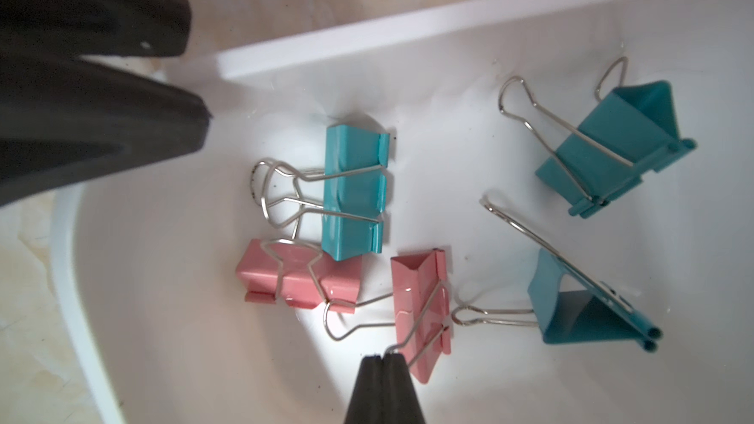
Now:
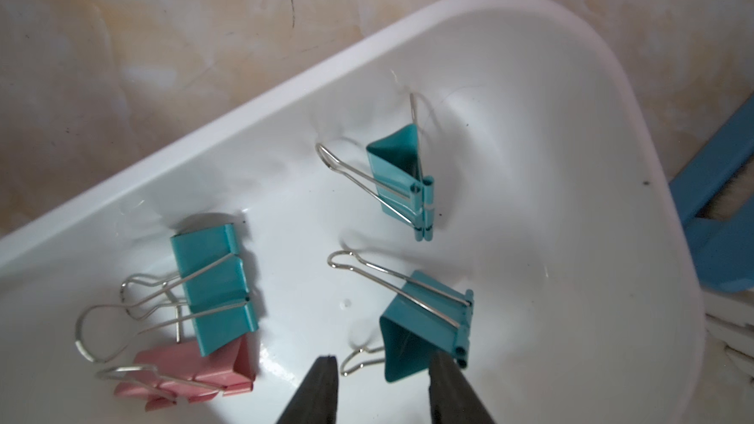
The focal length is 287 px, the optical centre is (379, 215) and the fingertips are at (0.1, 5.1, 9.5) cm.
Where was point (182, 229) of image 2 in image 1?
[342, 122]
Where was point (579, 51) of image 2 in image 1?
out of view
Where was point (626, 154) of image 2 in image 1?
out of view
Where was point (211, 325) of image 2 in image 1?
[348, 231]
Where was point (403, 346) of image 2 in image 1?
[577, 314]
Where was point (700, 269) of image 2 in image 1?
out of view
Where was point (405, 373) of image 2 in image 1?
[566, 339]
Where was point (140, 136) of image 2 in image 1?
[317, 8]
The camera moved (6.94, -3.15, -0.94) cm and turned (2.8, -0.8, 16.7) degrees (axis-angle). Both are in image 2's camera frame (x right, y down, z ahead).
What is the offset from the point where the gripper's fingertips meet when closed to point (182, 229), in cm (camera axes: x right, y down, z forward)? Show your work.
Match in image 1: (342, 122)
Lens distortion: small
With the camera's turn undone = (342, 122) rotated by (-2.8, 0.8, -16.7) degrees = (324, 151)
Disparity in x = 324 - 182 = 142 px
Pixels from centre = 324 - 379 = -55 px
Depth = (focal length * move right - pixels from centre * move ahead) / disparity = (287 * 6.94 - (-55) * (-0.94)) / 142 = (1991.78 - 51.7) / 142 = 1940.08 / 142 = 13.7 cm
Right of the camera = (x - centre x) * depth / focal length = (182 - 379) * 13.7 / 287 = -9.4 cm
Down from the camera = (y - centre y) * depth / focal length = (229 - 215) * 13.7 / 287 = 0.7 cm
From the fingertips = (right, down, depth) - fingertips = (-9.4, 0.7, 13.7) - (0.1, 5.1, 9.5) = (-9.5, -4.4, 4.2) cm
Is that point where the fingertips would close? no
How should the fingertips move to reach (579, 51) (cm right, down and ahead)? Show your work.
Match in image 1: out of view, so can't triangulate
Depth ~ 9.2 cm
Right of the camera ~ 6.5 cm
Down from the camera ~ -4.9 cm
From the fingertips = (right, down, depth) - fingertips = (6.5, -4.9, 9.2) - (0.1, 5.1, 9.5) = (6.4, -10.0, -0.3) cm
Is that point where the fingertips would close? no
